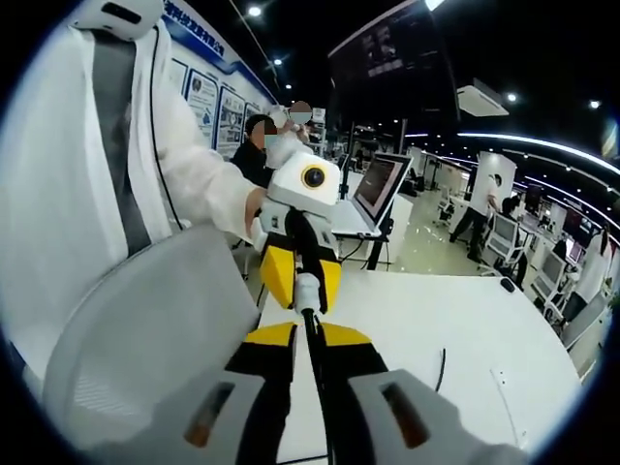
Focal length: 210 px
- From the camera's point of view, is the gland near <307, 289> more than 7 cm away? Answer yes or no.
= Yes.
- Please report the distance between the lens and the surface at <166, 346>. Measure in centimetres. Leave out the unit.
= 19.3
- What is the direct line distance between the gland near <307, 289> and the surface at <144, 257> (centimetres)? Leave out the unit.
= 21.9
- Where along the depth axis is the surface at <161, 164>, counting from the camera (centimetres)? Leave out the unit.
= 26.2
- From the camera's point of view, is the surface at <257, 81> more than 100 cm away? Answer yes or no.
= Yes.
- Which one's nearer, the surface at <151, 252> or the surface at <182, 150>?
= surface at <151, 252>
